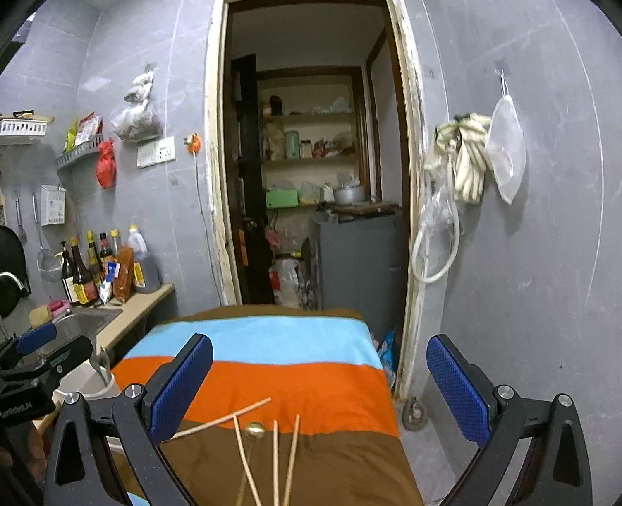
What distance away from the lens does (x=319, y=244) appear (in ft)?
4.151

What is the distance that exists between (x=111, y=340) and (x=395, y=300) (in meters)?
1.315

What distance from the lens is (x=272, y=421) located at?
0.309 m

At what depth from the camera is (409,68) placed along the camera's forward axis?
70.2 centimetres

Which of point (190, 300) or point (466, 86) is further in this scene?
point (190, 300)

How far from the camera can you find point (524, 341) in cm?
44.1

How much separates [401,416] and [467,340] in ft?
1.880

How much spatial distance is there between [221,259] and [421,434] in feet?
3.809

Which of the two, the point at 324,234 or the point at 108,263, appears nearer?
the point at 108,263

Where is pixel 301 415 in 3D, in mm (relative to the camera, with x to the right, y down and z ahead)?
(-16, 240, 323)

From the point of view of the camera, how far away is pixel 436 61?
0.663m

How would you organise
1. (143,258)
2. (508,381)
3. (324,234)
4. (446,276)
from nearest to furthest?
(508,381) < (143,258) < (446,276) < (324,234)

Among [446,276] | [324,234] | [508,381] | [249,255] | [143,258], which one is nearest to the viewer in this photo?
[508,381]

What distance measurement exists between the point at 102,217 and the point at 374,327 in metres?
1.486

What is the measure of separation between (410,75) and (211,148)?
0.757 meters

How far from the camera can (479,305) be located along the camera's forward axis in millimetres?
664

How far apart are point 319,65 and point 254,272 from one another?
1.758 metres

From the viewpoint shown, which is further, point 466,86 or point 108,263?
point 108,263

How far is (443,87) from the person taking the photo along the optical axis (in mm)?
694

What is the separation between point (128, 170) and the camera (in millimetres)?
763

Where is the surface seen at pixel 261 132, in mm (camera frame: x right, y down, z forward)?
(-407, -981, 1882)

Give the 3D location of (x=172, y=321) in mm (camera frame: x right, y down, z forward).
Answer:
(-370, 178, 590)

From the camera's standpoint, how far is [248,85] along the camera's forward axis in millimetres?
1422
